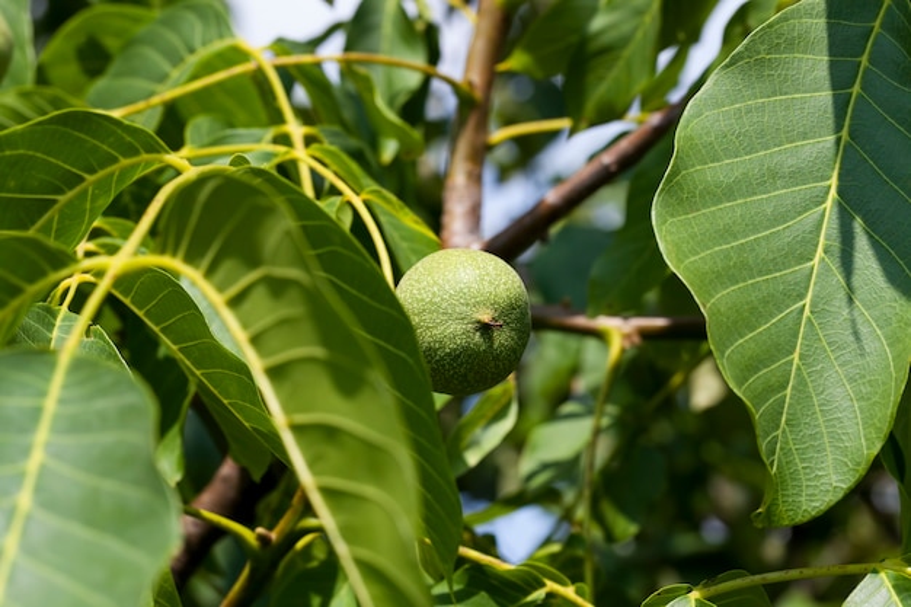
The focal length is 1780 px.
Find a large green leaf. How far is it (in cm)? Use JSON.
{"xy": [392, 352], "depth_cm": 45.7}
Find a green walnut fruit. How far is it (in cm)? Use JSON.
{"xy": [466, 318], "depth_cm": 54.2}
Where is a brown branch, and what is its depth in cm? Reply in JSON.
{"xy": [582, 185], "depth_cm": 73.0}
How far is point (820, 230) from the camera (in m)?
0.536
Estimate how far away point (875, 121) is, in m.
0.551
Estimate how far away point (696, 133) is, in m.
0.539
